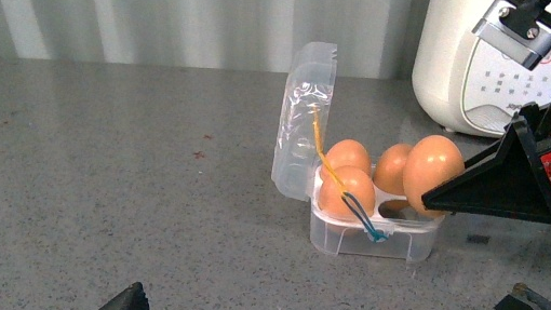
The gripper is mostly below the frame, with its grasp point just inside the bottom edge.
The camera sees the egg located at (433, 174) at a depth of 29 cm.
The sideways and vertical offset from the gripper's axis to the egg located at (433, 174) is 9 cm to the right and 6 cm down.
